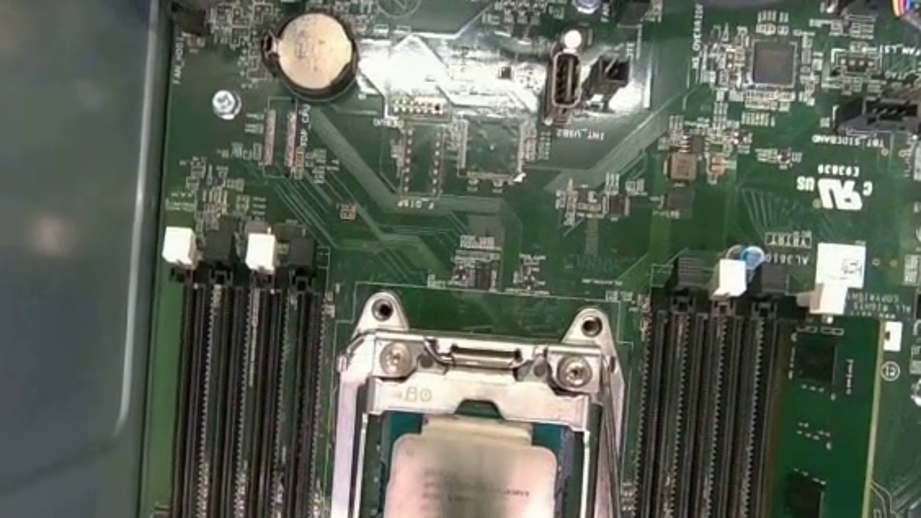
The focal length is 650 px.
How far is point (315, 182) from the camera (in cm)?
17.4
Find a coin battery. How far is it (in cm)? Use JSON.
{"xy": [315, 53], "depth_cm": 16.8}
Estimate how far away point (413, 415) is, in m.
0.169
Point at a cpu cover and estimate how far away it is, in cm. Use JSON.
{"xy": [482, 399], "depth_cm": 16.7}
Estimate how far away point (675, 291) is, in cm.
16.0
